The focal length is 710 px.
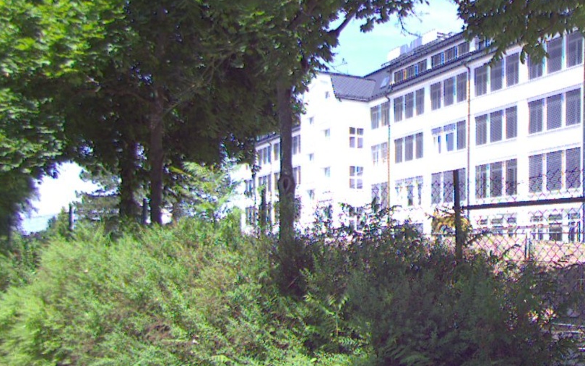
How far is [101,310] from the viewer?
701 cm

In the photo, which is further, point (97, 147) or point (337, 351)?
point (97, 147)

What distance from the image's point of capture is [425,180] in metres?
63.5

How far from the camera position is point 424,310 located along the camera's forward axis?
15.8 feet

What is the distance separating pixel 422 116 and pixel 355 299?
2379 inches

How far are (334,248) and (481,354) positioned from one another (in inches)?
71.7

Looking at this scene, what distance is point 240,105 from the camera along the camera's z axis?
1563 centimetres

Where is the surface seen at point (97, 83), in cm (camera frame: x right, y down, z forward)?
(-291, -142, 1176)

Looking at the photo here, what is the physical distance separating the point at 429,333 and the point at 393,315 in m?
0.30

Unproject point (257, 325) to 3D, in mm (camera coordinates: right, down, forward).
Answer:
(-271, 1089, 5685)

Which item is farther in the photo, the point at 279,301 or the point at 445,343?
the point at 279,301

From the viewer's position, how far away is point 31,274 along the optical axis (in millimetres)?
8457

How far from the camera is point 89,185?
71.8 meters

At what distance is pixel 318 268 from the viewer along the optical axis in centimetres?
559

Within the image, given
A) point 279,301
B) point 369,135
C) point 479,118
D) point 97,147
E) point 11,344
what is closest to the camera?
point 279,301

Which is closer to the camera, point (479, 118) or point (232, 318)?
point (232, 318)

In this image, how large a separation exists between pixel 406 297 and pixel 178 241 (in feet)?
10.2

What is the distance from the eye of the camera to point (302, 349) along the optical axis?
5508mm

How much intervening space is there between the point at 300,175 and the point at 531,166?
34.2 m

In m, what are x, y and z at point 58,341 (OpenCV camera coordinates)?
(-2.41, 1.62, 7.84)

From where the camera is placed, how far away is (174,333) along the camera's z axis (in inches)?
225

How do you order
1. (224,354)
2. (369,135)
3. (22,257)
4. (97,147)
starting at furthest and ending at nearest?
1. (369,135)
2. (97,147)
3. (22,257)
4. (224,354)

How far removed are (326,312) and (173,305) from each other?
4.28 feet
